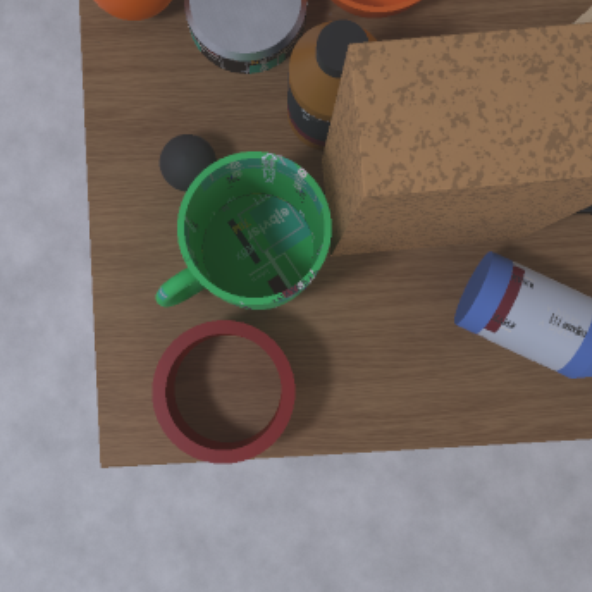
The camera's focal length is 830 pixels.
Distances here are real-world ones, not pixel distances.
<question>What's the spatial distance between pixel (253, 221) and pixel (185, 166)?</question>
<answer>about 65 mm</answer>
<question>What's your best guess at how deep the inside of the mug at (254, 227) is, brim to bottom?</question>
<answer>about 100 mm</answer>
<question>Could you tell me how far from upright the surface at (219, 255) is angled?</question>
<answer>about 90°</answer>
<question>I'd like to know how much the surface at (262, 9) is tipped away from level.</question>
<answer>about 0°</answer>
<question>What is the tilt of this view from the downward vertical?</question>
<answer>about 4°</answer>
